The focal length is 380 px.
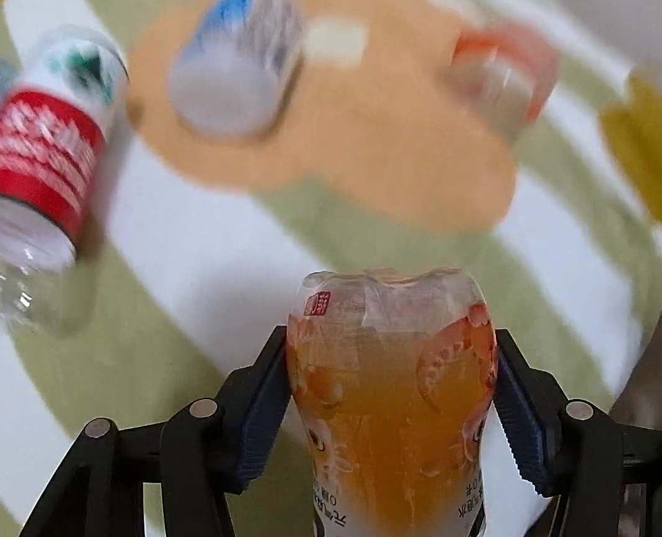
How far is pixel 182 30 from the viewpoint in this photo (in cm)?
20.3

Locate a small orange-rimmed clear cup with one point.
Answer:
(498, 69)

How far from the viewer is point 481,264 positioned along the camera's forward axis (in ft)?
0.662

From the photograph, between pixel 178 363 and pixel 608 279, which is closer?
pixel 178 363

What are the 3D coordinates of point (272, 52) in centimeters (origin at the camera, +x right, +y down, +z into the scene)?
(-3.1, -10.0, 15.8)

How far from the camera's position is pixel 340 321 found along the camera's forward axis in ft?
0.315

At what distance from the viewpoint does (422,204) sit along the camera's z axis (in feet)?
0.668

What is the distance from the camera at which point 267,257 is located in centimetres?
17.4

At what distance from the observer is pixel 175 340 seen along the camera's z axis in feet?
0.502

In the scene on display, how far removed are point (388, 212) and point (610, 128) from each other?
26.0cm

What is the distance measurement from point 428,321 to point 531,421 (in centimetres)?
3.5

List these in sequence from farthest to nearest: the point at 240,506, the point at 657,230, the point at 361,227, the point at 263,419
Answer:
the point at 657,230 → the point at 361,227 → the point at 240,506 → the point at 263,419

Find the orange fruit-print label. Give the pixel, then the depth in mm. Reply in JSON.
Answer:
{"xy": [392, 437], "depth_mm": 85}

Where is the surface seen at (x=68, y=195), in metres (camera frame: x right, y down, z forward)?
(-0.105, -0.027, 0.123)

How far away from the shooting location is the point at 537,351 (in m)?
0.194

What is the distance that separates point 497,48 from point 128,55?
0.235 meters

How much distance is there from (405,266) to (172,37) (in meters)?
0.206

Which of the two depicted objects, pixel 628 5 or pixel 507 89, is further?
pixel 628 5

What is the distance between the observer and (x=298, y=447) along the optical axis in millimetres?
150
